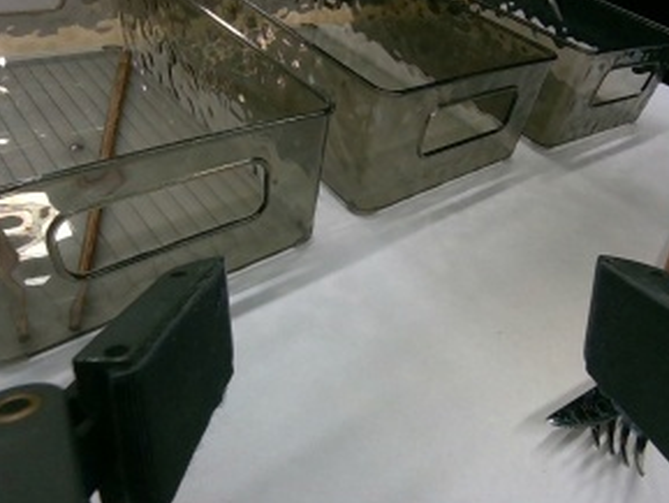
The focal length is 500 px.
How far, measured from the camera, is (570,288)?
264mm

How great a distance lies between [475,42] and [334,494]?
1.029 ft

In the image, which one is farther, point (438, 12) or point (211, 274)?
point (438, 12)

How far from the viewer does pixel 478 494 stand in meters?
0.177

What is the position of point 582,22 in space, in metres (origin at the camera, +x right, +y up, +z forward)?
(0.234, 0.217, 0.456)

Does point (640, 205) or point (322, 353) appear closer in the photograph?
point (322, 353)

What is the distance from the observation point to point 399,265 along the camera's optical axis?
0.856ft

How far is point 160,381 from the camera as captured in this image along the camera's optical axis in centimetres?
6.9

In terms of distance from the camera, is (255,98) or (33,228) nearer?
(33,228)

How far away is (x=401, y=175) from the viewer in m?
0.282

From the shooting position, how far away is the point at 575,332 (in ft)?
0.791

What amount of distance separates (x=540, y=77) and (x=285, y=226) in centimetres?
19.3

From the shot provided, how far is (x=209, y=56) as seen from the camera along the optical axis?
0.946 ft

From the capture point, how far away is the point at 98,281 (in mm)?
193

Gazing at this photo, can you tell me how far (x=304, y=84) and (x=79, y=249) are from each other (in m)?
0.127

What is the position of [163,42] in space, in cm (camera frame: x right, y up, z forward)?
(-11.1, 13.6, 33.5)

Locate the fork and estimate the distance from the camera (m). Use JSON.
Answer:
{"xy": [609, 429], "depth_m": 0.197}

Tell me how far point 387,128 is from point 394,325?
97mm
